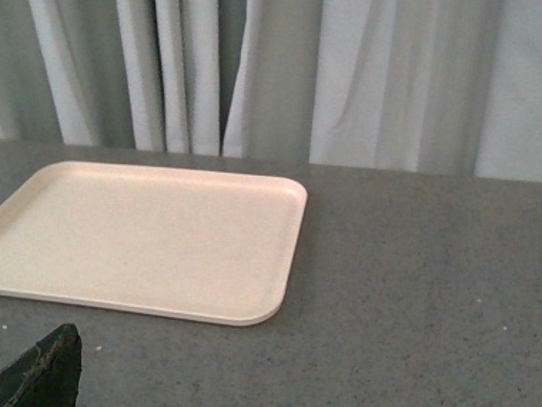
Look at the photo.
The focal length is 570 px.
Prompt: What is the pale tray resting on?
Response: The tray is resting on a dark grey speckled surface.

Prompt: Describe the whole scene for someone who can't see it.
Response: A shallow, pale beige tray with rounded corners sits empty on a dark grey speckled surface. Light grey curtains hang in folds behind it. A dark object pokes into view at the lower left corner.

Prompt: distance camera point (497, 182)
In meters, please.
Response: Approximately 0.653m.

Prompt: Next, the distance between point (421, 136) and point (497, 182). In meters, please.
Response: They're about 0.106m apart.

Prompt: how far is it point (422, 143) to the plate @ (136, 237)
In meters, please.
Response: Best guess: 0.331m.

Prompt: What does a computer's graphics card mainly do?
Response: A graphics card mainly produces the images that are shown on the screen.

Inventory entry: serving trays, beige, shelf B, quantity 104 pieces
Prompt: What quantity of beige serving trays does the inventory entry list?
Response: The entry lists 104 pieces.

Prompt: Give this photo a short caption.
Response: Empty tray on a speckled countertop

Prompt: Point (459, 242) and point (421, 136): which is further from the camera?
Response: Point (421, 136) is more distant.

